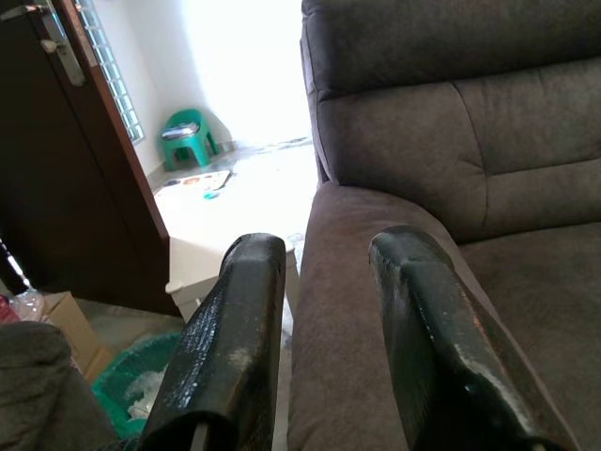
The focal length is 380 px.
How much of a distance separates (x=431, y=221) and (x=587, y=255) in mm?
253

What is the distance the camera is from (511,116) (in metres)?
0.710

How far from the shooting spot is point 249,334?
0.060 meters

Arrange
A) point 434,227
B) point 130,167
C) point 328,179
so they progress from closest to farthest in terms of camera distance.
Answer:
point 434,227
point 328,179
point 130,167

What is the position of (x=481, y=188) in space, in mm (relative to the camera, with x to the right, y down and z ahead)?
(342, -64, 724)

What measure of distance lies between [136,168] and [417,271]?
1.124 meters

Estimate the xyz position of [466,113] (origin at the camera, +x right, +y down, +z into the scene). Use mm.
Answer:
(308, -205, 713)

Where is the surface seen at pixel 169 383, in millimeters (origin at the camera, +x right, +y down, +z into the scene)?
(-21, 25, 59)

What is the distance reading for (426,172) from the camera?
716mm

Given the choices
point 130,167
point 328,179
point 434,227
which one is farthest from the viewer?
point 130,167

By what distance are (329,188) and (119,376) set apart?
2.074 ft

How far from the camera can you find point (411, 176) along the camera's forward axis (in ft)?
2.361

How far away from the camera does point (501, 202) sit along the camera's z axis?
0.726 metres

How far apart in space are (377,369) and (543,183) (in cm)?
57.4

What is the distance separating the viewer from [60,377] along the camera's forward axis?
1.725 ft

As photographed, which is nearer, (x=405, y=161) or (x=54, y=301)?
(x=405, y=161)

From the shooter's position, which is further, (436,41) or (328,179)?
(328,179)

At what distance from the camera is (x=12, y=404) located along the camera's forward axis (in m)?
0.455

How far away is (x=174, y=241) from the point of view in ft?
3.748

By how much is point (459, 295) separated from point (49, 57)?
120.0 cm

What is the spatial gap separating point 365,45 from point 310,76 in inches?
5.45

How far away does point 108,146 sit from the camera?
41.07 inches
